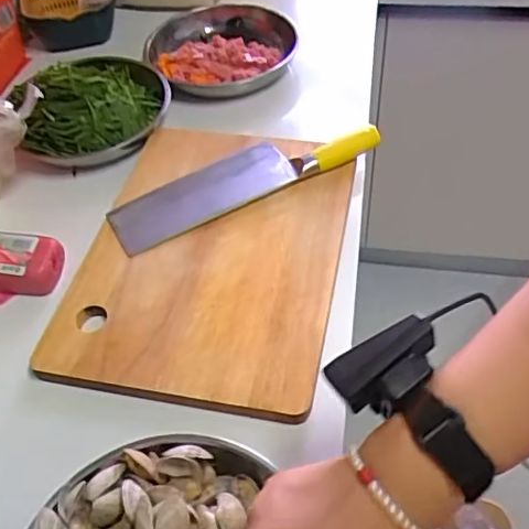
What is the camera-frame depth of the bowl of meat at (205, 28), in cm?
90.2
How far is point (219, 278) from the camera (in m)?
0.629
